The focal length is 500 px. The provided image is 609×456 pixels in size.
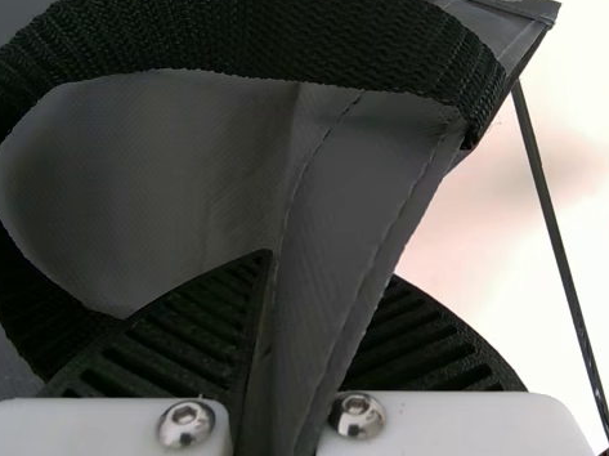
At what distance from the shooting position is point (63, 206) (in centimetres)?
25.2

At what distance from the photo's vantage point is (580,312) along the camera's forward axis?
50.7 centimetres

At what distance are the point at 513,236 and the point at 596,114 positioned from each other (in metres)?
0.208

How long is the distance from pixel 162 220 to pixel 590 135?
0.503 meters

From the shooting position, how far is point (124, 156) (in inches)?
9.86

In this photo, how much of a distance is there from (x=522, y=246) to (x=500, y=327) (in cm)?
8.4

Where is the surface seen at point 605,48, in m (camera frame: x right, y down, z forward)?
(0.362, -0.216, 0.576)

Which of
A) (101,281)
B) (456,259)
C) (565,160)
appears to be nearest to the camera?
(101,281)

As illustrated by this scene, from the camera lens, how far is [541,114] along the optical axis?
1.685 ft

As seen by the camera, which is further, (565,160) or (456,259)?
(565,160)

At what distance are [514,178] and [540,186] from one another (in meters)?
0.037

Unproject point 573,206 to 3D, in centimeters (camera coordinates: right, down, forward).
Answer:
(28.8, -2.3, 52.0)

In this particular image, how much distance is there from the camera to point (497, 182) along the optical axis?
476 mm

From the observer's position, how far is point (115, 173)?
25.0cm

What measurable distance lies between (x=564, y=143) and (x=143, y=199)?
1.511 ft

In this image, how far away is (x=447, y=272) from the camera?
0.438m

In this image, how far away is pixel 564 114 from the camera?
53.0 cm

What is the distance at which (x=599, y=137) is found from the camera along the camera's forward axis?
552mm

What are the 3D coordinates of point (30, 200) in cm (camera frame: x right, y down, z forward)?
(-13.4, -1.4, 25.3)

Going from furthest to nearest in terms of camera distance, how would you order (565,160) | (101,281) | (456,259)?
(565,160) > (456,259) > (101,281)

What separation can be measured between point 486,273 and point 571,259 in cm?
12.3

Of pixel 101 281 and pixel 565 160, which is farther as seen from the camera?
pixel 565 160
